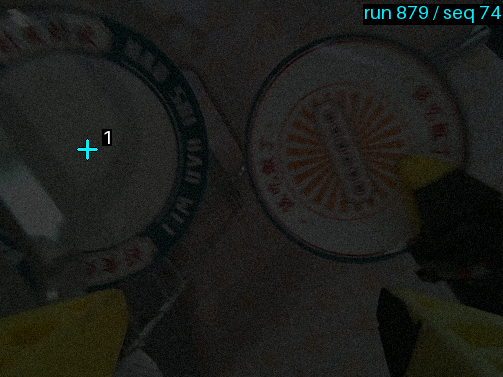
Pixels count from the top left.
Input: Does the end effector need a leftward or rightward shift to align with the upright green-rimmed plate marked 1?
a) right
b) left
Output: b) left
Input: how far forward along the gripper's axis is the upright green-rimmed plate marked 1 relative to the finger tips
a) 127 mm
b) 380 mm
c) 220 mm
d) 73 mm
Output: a) 127 mm
